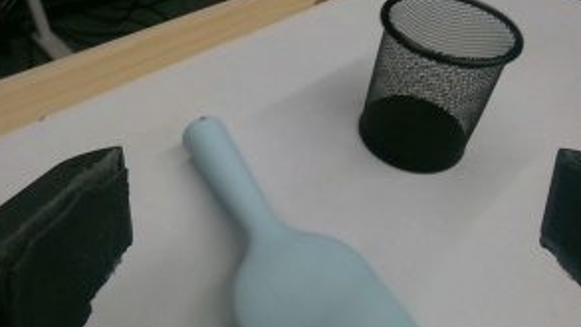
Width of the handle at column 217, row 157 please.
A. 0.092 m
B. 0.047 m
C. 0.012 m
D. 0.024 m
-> D
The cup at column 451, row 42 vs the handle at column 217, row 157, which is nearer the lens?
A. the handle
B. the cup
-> A
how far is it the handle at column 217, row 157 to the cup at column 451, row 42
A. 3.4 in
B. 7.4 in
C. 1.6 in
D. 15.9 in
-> B
